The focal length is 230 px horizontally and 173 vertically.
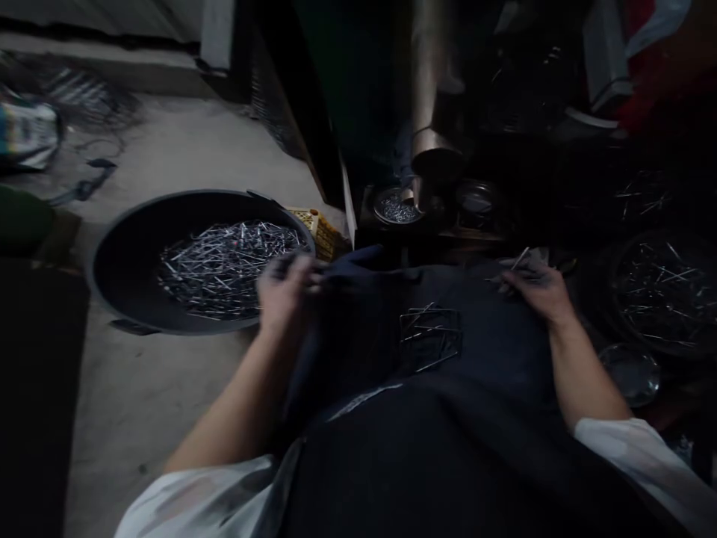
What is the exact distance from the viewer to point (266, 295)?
32.4cm

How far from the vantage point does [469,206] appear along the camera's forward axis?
27.24 inches

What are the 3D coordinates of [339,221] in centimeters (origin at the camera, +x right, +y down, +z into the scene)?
(-6.5, -25.8, 101.8)

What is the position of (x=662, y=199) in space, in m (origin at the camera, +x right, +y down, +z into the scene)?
(0.727, -0.228, 0.379)

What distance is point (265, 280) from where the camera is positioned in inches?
13.17

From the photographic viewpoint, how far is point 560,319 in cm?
25.7

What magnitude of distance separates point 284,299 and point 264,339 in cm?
6.2

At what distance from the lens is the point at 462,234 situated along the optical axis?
714 millimetres

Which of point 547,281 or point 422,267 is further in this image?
point 422,267

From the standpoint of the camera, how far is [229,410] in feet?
1.00

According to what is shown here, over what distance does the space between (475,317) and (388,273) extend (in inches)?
7.34

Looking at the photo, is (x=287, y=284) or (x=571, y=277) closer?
(x=287, y=284)

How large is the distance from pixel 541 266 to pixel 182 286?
879mm

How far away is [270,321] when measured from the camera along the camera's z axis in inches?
12.11

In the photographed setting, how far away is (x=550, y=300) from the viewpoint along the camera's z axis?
0.26m

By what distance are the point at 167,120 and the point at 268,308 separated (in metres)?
1.26

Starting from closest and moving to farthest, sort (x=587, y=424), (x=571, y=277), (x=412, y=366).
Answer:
(x=587, y=424) → (x=412, y=366) → (x=571, y=277)

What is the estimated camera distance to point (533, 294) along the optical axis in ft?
0.88

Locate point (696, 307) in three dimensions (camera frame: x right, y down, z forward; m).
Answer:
(0.746, 0.117, 0.328)

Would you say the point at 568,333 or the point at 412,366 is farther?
the point at 412,366

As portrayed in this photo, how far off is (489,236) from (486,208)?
123 millimetres

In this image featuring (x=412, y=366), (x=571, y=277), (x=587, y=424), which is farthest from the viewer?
(x=571, y=277)

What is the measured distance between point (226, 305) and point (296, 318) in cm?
53.5
